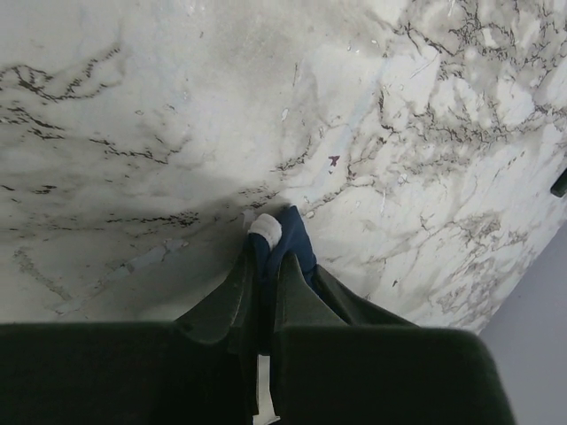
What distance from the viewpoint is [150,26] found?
89mm

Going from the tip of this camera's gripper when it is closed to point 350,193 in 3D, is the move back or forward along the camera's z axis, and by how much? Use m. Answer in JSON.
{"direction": "forward", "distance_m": 0.029}

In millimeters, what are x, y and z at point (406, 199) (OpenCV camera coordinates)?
(74, -11, 215)

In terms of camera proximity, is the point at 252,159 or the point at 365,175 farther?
the point at 365,175

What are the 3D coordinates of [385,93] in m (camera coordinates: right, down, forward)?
(0.045, -0.055, 0.155)

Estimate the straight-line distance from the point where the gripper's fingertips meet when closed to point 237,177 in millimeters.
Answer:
40

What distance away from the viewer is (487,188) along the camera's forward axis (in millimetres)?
286

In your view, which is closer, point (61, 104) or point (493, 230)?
point (61, 104)

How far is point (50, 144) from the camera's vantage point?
90 mm

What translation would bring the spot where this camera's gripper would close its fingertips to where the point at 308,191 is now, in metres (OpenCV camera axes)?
(0.017, -0.030, 0.009)

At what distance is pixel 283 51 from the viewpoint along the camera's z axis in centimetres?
11.5

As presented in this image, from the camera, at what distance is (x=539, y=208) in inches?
16.50

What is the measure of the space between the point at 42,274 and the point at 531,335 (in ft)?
2.396

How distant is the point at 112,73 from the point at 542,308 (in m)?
0.725

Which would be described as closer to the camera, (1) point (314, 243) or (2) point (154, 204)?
(2) point (154, 204)

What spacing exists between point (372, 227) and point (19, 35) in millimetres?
178

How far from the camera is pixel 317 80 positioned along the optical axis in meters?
0.129

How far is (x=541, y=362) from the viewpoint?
1.933 feet

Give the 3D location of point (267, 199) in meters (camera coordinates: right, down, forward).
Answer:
(-0.008, -0.007, 0.147)

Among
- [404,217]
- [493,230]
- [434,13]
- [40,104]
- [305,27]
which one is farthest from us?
[493,230]

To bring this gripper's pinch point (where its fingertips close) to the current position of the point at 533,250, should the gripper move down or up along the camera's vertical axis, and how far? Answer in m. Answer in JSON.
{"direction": "down", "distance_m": 0.033}

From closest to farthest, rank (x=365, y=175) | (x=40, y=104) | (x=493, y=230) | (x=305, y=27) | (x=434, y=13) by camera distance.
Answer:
(x=40, y=104), (x=305, y=27), (x=434, y=13), (x=365, y=175), (x=493, y=230)

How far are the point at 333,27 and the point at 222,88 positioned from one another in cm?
4.7

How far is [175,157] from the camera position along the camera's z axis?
0.112 m

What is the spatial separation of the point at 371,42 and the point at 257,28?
0.052 m

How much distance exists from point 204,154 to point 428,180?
0.508 ft

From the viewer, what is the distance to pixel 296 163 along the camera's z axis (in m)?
0.145
